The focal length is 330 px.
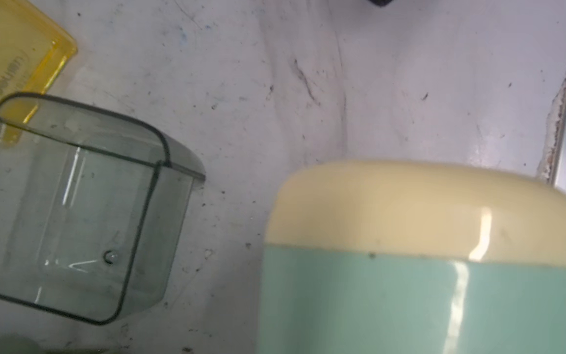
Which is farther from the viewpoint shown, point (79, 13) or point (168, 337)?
point (79, 13)

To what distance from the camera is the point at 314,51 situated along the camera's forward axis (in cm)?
13.5

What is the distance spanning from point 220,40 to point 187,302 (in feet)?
0.309

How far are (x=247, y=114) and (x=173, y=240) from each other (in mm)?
51

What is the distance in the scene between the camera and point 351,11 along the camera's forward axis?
13.7 cm

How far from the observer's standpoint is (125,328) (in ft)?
0.410

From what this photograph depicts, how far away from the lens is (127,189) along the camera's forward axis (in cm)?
13.5

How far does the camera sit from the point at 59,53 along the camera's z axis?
146 millimetres

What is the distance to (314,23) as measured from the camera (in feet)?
0.452

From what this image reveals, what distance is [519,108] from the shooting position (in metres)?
0.119

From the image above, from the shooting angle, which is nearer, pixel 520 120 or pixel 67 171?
pixel 520 120

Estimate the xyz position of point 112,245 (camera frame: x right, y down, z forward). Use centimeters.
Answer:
(-6.0, 2.4, 13.2)

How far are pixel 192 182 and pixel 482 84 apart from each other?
0.116 metres

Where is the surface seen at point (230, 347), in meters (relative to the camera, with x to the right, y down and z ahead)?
(-0.018, 0.057, 0.118)

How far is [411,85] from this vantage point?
127 millimetres

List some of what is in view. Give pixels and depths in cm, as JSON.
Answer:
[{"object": "grey tray", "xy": [71, 222], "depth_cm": 13.6}]

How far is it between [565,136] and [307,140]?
0.102m
